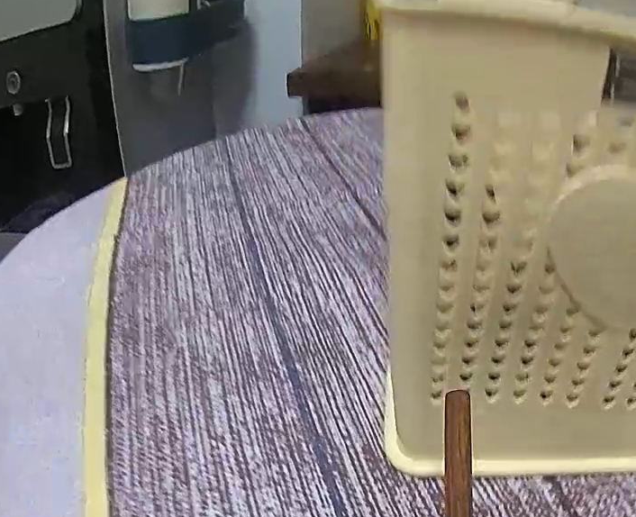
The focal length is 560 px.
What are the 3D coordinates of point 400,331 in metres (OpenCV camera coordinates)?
(0.023, 0.021, 0.154)

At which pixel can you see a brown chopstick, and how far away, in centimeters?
(458, 478), 11.5 centimeters

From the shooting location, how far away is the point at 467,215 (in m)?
0.13

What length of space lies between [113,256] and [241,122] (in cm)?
61.4

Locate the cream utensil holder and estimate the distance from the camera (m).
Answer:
(599, 264), 0.126 m

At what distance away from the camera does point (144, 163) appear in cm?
76.2

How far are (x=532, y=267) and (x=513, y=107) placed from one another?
0.140 ft

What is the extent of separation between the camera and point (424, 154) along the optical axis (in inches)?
4.72

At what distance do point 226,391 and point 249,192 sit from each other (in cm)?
19.5

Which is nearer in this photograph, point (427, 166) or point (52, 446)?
point (427, 166)

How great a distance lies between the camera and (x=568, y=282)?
5.13 inches

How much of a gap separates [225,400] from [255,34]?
72.6 cm

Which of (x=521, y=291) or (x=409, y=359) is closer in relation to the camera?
(x=521, y=291)

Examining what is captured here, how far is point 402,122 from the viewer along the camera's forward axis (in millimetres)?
118

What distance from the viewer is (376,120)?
515mm

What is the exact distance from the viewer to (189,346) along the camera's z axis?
10.09 inches

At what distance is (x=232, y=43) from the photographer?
0.84 m

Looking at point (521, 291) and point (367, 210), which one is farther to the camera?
point (367, 210)

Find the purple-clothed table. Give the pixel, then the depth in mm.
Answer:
[275,334], 254 mm

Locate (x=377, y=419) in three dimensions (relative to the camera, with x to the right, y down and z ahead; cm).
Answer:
(2.2, 6.2, 20.7)
